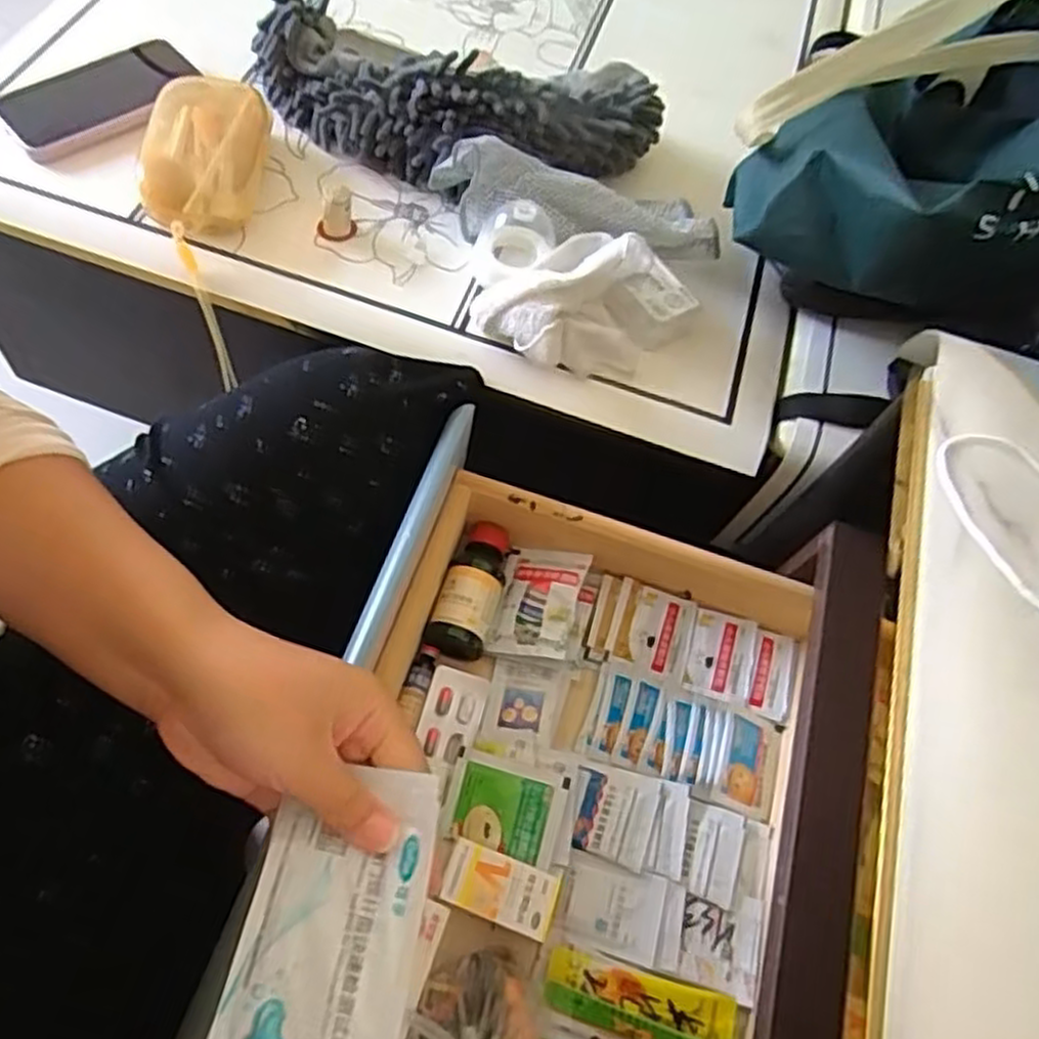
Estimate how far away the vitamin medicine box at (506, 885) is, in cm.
45.0
